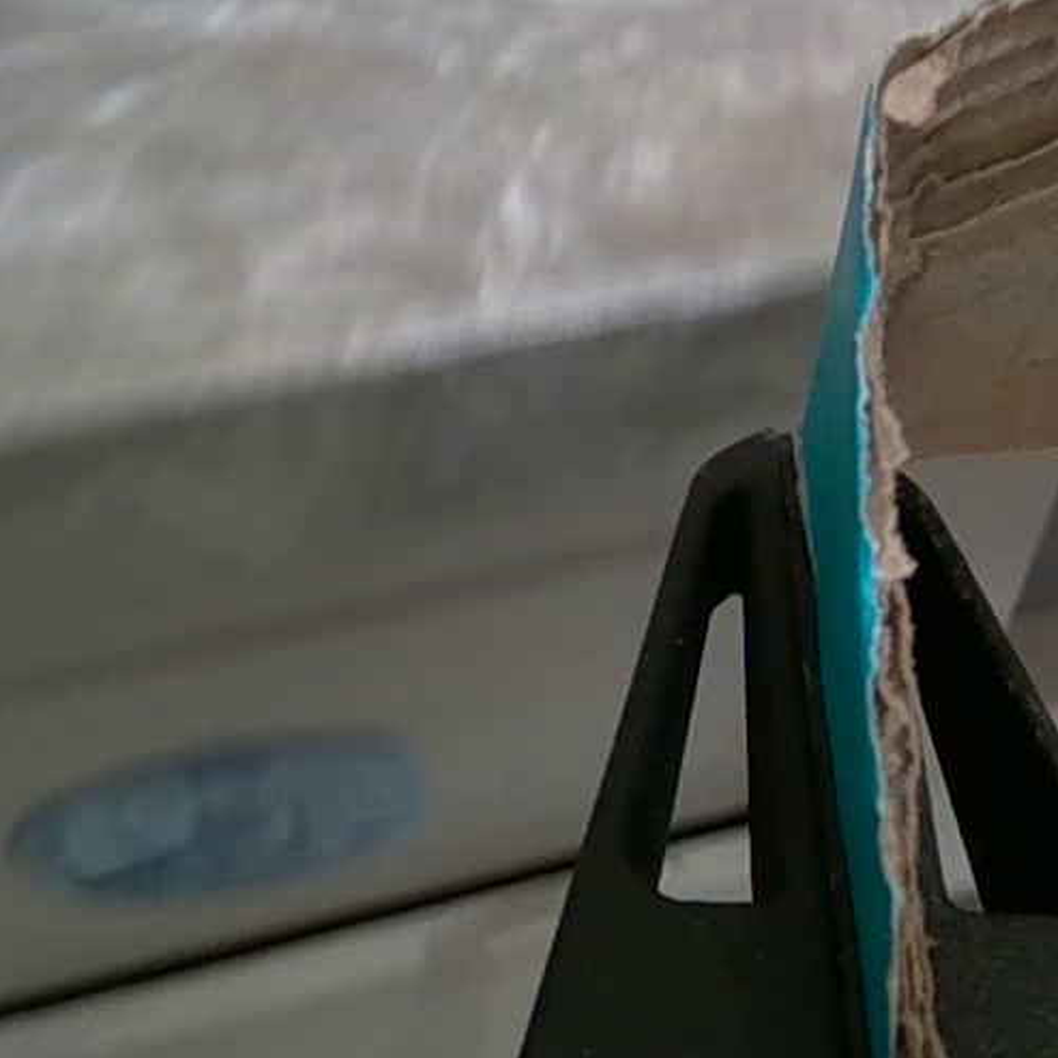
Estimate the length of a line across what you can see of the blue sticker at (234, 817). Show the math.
Real size ~ 10.6 cm
Edges: (15, 865), (419, 777)
Size in the image = sqrt((419 - 15)**2 + (865 - 777)**2) = 413 px
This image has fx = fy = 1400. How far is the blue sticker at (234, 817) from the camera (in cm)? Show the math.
Depth = focal length * real size / size in the image = 1400 * 10.6 / 413 = 35.9 cm
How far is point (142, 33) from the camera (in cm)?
23.1
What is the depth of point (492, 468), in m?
0.216
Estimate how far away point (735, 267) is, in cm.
19.9
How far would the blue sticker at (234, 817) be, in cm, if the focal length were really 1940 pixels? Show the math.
Depth = focal length * real size / size in the image = 1940 * 10.6 / 413 = 49.8 cm
